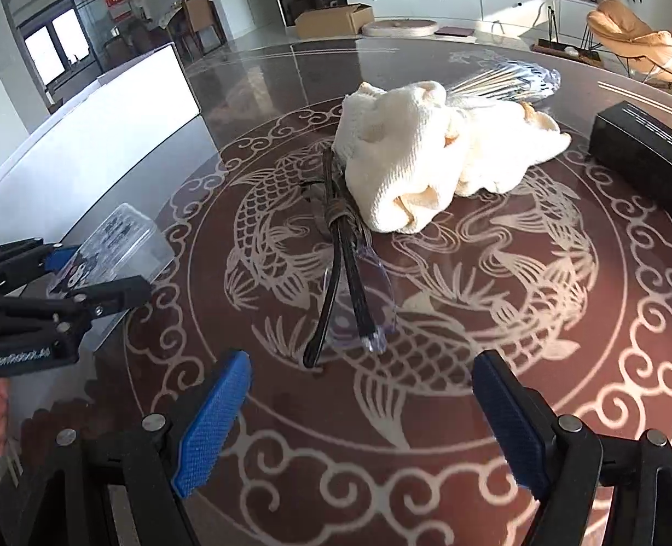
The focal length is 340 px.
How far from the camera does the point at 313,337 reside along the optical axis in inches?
5.12

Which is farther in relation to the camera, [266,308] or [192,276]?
[192,276]

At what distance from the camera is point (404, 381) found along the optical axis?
121mm

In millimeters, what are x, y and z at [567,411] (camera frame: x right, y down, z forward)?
(85, 53, 96)

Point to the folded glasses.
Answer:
[345,282]

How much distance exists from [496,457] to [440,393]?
3.3 centimetres

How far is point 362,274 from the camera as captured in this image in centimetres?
15.6

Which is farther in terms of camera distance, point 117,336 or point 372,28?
point 372,28

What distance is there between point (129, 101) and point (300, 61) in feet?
0.788

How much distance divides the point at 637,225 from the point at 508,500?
0.161m

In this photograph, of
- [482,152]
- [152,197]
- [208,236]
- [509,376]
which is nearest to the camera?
[509,376]

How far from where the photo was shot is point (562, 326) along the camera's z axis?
116 millimetres

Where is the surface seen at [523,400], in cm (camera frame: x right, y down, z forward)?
(5.0, 3.5, 7.6)

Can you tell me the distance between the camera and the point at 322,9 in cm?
220.8

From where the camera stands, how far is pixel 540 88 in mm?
209

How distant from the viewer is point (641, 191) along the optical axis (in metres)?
0.143

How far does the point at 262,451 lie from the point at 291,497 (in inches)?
0.85

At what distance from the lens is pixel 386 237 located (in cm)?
16.6

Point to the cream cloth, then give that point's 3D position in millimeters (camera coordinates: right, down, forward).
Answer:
(428, 150), at (33, -44, 111)
